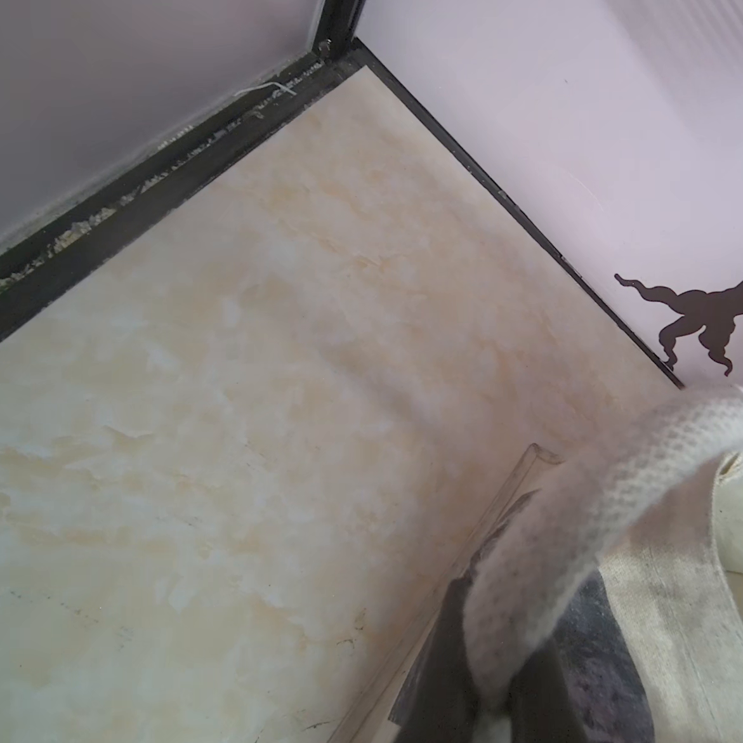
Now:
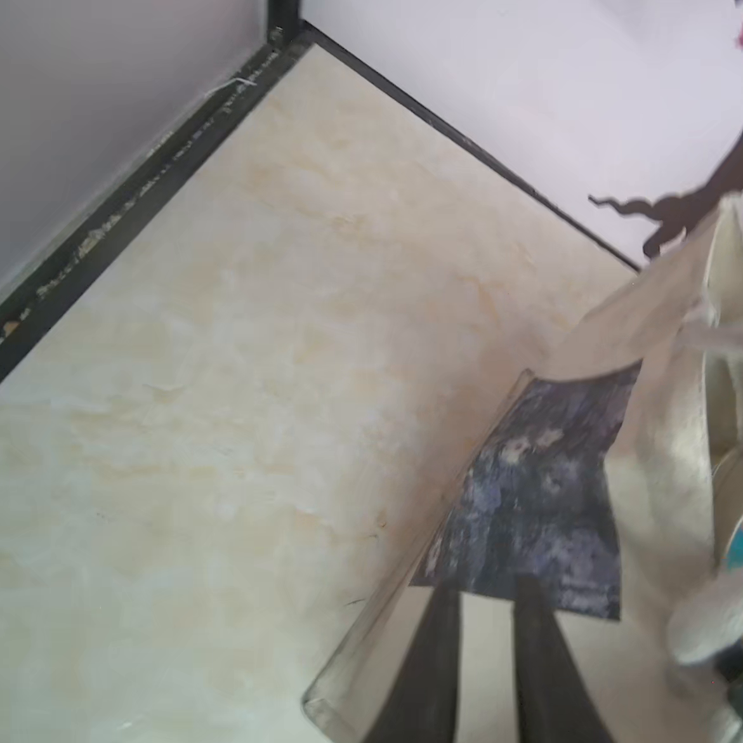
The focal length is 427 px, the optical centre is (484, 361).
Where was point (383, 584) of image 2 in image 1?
[356, 702]
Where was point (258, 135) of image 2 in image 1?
[290, 151]
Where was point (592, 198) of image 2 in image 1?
[618, 277]
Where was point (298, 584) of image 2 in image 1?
[251, 698]
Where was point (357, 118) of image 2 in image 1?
[397, 151]
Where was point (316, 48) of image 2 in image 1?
[365, 70]
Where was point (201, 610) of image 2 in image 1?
[123, 731]
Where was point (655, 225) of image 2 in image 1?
[675, 316]
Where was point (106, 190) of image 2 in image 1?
[103, 177]
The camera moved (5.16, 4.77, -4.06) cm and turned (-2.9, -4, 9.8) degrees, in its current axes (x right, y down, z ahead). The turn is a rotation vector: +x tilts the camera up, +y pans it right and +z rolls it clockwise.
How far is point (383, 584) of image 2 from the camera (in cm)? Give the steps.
Match in image 1: (356, 702)
Lens distortion: small, but non-square pixels can throw off triangulation
Estimated depth ≈ 36.9 cm
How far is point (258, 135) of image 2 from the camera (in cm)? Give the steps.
Match in image 1: (290, 151)
Lens distortion: small, but non-square pixels can throw off triangulation
Estimated depth ≈ 45.4 cm
